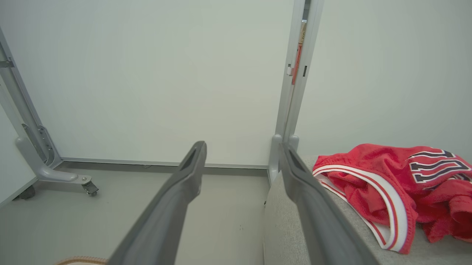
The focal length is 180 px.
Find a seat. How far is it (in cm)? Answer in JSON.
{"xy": [284, 228], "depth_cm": 31.4}
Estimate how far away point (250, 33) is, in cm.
55.4
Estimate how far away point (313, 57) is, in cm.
58.2
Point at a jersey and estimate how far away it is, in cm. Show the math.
Pixel: (387, 177)
Opposite edges: (392, 147), (392, 250)
Size in pixels = 250 - 147 = 103 px
Real size ~ 13.9 cm
Depth = focal length * real size / size in pixels = 180 * 13.9 / 103 = 24.3 cm
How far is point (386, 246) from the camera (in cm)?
21.3
